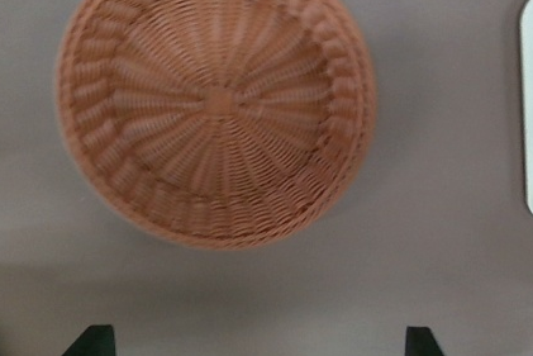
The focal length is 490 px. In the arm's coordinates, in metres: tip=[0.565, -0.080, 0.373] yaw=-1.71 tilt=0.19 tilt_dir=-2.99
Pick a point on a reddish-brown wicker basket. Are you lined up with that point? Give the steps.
Reddish-brown wicker basket: at (217, 100)
Going straight down, the gripper lands at: (266, 108)
Gap right in the image ≈ -0.049 m
Gap up in the image ≈ 0.008 m
Image right, in the arm's axes = (cos(yaw), sin(yaw)) = (cos(-1.71), sin(-1.71)) = (-0.139, -0.990)
Image up, in the arm's axes = (-sin(yaw), cos(yaw)) = (0.990, -0.139)
Move = gap right · image right + gap up · image up = -0.049 · (-0.139, -0.990) + 0.008 · (0.990, -0.139) = (0.015, 0.047) m
Goal = tip + move = (0.565, -0.080) + (0.015, 0.047) = (0.580, -0.033) m
Distance to move = √(0.015² + 0.047²) = 0.049 m
Lined up (within 0.02 m)? 0.049 ≥ 0.02, so no
